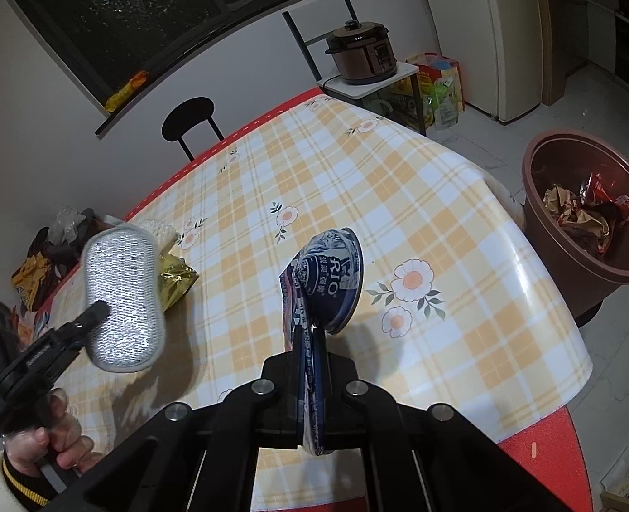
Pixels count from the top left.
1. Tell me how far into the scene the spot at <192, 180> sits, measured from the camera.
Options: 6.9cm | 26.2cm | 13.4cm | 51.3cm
51.3cm
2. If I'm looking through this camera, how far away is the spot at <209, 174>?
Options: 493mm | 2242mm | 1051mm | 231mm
493mm
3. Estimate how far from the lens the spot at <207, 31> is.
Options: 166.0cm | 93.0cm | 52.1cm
93.0cm
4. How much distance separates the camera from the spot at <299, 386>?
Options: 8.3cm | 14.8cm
8.3cm
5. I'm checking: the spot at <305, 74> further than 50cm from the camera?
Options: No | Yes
Yes
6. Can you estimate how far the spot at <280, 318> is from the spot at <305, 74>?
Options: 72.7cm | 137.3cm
137.3cm
